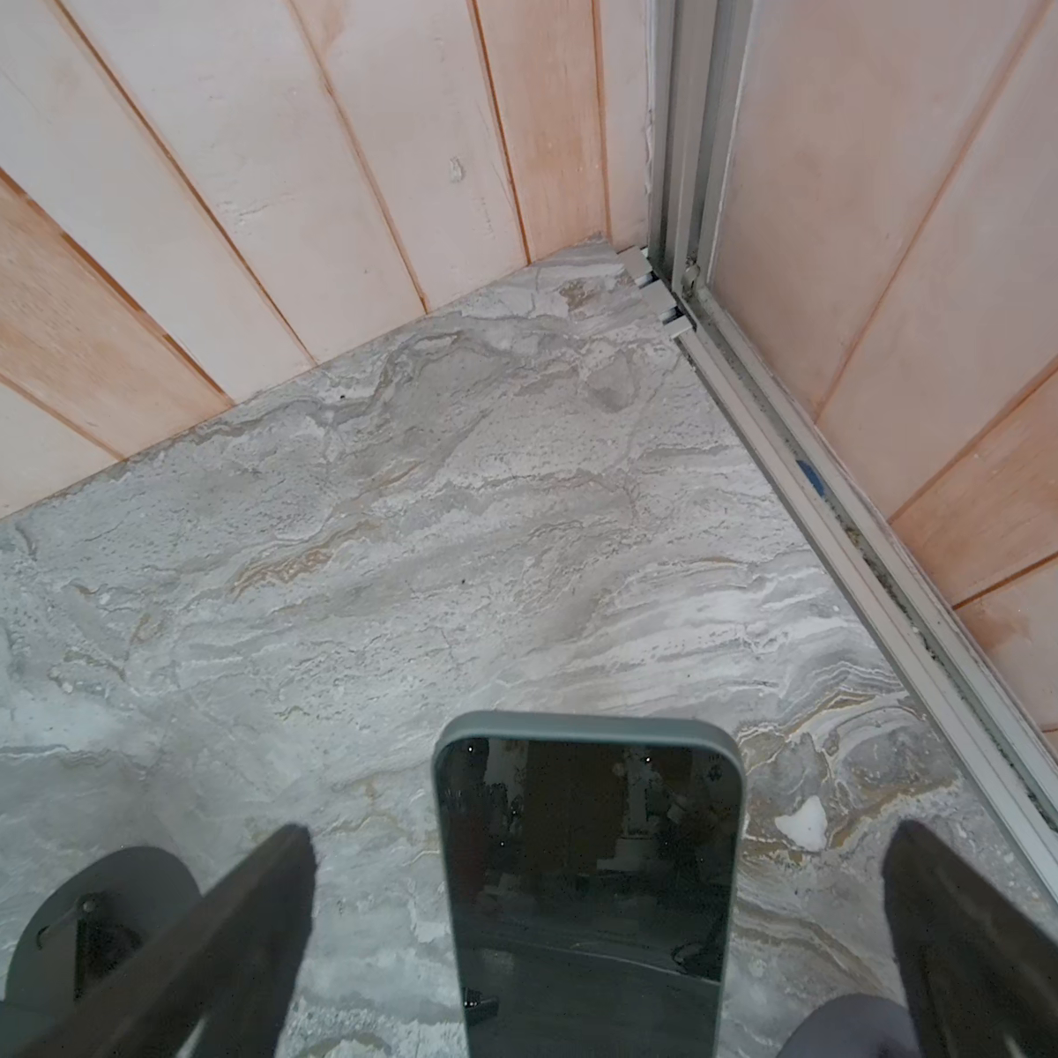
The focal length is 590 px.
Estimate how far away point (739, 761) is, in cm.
12.9
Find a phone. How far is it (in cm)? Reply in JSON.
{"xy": [588, 809], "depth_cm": 13.5}
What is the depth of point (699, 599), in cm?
28.5
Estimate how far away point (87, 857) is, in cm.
26.2
